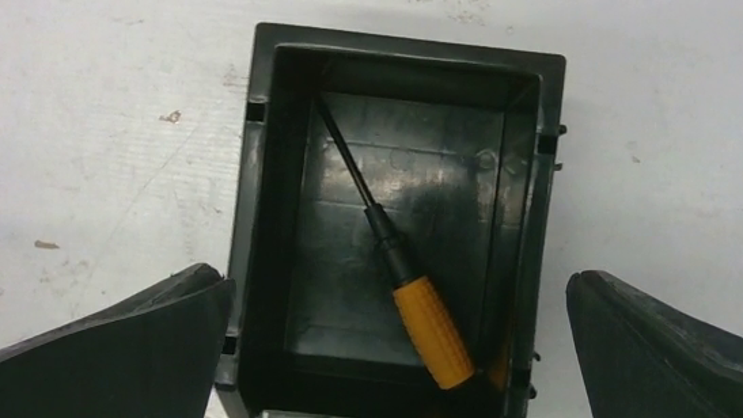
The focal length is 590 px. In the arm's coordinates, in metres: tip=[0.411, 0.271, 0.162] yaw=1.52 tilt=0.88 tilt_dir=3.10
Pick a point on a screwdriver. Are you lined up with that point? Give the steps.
Screwdriver: pixel (423, 308)
Spot straight below the gripper: (403, 243)
Offset right in the picture: about 0.010 m
Offset up in the picture: about -0.030 m
Picture right, in the arm's axes = (cos(yaw), sin(yaw)) = (cos(1.52), sin(1.52)) = (0.051, 0.999)
Picture up, in the arm's axes = (-sin(yaw), cos(yaw)) = (-0.999, 0.051)
Move = offset right * picture right + offset up * picture up = 0.010 * (0.051, 0.999) + (-0.030) * (-0.999, 0.051) = (0.030, 0.008) m
Target = tip + move = (0.411, 0.271) + (0.030, 0.008) = (0.441, 0.279) m
Distance to move = sqrt(0.030^2 + 0.008^2) = 0.031 m
Lined up (within 0.02 m)? 0.031 >= 0.02, so no
